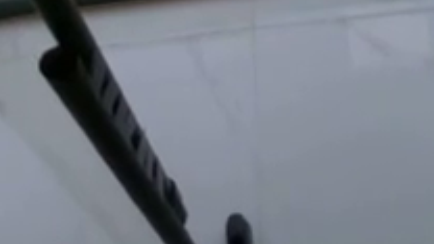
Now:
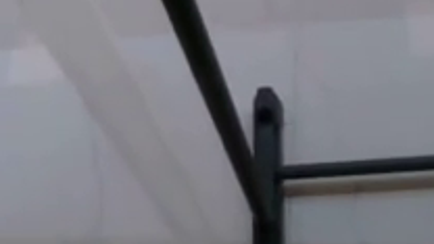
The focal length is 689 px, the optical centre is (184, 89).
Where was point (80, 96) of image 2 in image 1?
[64, 224]
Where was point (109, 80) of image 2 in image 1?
[90, 207]
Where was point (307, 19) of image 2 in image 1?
[265, 142]
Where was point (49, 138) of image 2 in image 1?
out of view
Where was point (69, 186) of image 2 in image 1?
out of view
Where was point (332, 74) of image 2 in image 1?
[291, 197]
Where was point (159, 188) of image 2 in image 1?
out of view
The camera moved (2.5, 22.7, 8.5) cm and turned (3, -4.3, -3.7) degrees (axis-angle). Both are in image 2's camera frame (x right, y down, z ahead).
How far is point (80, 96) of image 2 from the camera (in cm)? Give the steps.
Match in image 1: (64, 224)
Lens distortion: small
Without the rotation = (64, 224) rotated by (-3, 4.3, 3.7) degrees = (106, 254)
Shift in y = 254 - 96 = 158 px
Pixels from centre = 254 - 89 = 165 px
Depth = (focal length · move down - pixels from centre · move ahead) / shift = (689 · 22.7 - 165 · 8.5) / 158 = (15640.3 - 1402.5) / 158 = 14237.8 / 158 = 90.1 cm
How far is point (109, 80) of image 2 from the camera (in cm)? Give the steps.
Match in image 1: (90, 207)
Lens distortion: small
Without the rotation = (90, 207) rotated by (-3, 4.3, 3.7) degrees = (133, 239)
Shift in y = 239 - 80 = 159 px
Pixels from centre = 239 - 89 = 150 px
Depth = (focal length · move down - pixels from centre · move ahead) / shift = (689 · 22.7 - 150 · 8.5) / 159 = (15640.3 - 1275) / 159 = 14365.3 / 159 = 90.3 cm
